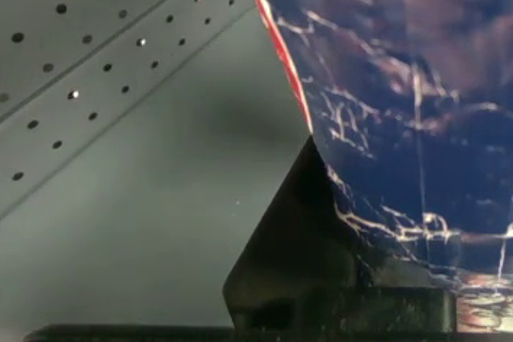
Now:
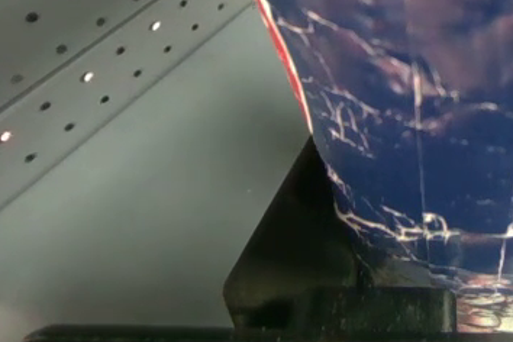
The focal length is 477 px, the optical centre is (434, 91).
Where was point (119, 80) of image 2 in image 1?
[107, 96]
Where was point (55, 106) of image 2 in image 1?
[43, 124]
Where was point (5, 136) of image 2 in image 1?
out of view
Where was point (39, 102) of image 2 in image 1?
[27, 120]
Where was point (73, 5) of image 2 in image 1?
[59, 23]
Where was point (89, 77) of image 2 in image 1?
[76, 94]
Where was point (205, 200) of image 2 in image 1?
[194, 214]
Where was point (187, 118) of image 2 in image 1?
[176, 132]
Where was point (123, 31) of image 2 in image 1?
[110, 48]
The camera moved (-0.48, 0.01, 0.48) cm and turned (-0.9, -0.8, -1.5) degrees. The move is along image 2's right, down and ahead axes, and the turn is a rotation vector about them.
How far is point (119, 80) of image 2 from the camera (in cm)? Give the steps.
In image 1: (107, 96)
Lens distortion: small
Without the rotation = (107, 96) rotated by (0.9, 0.8, 1.5) degrees = (117, 80)
Shift in x = 117 − 119 = -2 px, too small to triangulate
Depth by eye ≈ 30.5 cm
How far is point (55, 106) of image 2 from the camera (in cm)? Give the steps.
In image 1: (43, 124)
Lens distortion: small
Without the rotation = (43, 124) rotated by (0.9, 0.8, 1.5) degrees = (54, 106)
Shift in x = 54 − 55 = -1 px, too small to triangulate
Depth by eye ≈ 27.4 cm
